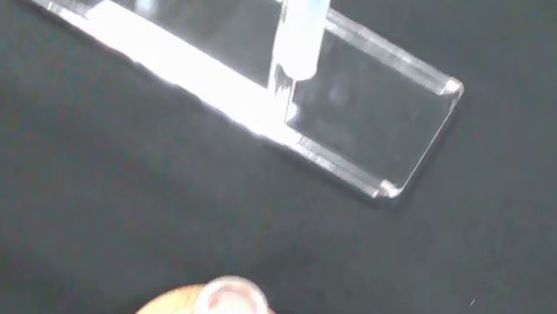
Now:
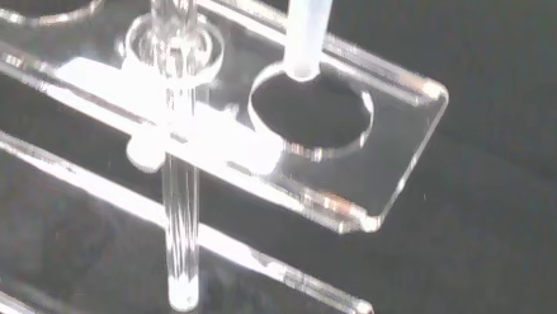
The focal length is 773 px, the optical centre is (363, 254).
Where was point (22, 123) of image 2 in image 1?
out of view
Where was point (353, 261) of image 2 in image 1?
[442, 44]
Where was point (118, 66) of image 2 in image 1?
out of view
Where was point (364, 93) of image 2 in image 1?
out of view
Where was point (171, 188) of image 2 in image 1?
out of view
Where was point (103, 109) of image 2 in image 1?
out of view
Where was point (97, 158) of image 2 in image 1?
out of view
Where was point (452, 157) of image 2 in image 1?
out of view
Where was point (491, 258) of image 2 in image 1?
out of view
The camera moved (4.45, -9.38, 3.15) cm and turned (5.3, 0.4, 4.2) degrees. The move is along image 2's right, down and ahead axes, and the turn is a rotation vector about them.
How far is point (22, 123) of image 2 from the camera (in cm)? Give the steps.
Same point in image 1: out of view, so can't triangulate
Depth by eye ≈ 48.0 cm
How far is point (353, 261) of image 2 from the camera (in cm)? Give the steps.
Same point in image 1: (442, 44)
Lens distortion: small
Corrected for the turn = (442, 44) rotated by (-5.3, -0.4, -4.2) degrees = (422, 114)
Shift in y = 114 − 261 = -147 px
Pixels from centre = 114 − 254 = -140 px
Depth = (focal length × move down − pixels from centre × move ahead) ÷ shift = (773 × (-9.38) − (-140) × 3.15) ÷ (-147) = (-7250.74 − (-441)) ÷ (-147) = -6809.74 ÷ (-147) = 46.3 cm
